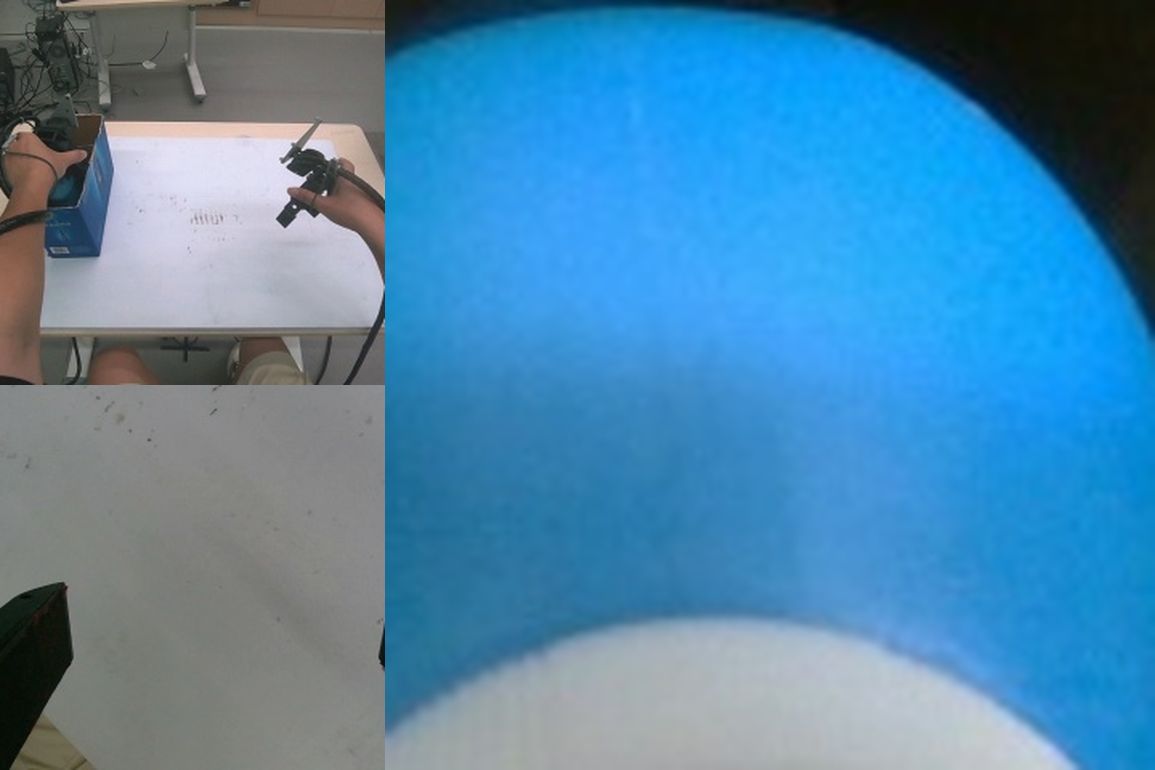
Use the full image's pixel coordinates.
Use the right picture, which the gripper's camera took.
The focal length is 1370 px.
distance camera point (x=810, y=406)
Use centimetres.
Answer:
6.9 cm
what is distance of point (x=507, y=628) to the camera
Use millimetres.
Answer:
65 mm
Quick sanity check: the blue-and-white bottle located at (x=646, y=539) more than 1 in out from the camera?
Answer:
Yes
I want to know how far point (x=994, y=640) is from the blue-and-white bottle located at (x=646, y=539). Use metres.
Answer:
0.018 m
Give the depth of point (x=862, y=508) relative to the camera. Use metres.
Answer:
0.070 m
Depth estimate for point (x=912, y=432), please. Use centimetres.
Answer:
7.1 cm
